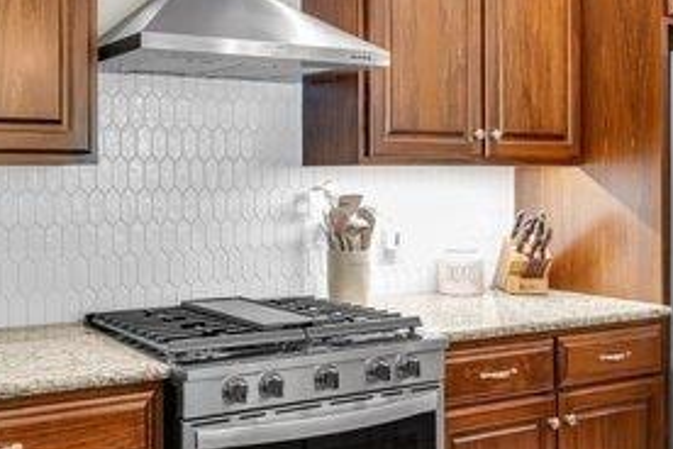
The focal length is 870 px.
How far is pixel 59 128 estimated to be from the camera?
2232 mm

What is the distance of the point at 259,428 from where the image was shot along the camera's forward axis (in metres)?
2.19

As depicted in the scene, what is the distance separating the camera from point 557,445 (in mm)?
2955

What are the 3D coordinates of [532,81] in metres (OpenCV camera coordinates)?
(0.70, -0.52, 3.29)

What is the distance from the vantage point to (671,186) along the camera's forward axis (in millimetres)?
3252

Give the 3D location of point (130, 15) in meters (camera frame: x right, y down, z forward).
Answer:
(-0.65, -0.66, 2.67)

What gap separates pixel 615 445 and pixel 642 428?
0.15 metres

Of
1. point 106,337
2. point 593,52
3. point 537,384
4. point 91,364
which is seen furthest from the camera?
point 593,52

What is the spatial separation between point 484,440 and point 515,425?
5.3 inches

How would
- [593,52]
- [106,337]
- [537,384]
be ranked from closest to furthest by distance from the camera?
1. [106,337]
2. [537,384]
3. [593,52]

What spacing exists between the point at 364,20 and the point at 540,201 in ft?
4.05

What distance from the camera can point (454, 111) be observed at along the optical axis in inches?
122

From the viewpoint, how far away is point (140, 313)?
8.68 feet

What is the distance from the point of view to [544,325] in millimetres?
2892

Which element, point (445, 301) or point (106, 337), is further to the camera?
point (445, 301)

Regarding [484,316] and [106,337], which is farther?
[484,316]

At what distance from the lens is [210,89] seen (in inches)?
115

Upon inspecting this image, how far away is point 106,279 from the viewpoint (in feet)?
8.92

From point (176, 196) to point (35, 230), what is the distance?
50 cm

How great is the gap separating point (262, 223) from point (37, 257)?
82 cm

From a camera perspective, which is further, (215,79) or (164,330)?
(215,79)

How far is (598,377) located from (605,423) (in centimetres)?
16

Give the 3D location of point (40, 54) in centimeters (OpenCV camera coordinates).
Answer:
(-78, -45, 219)
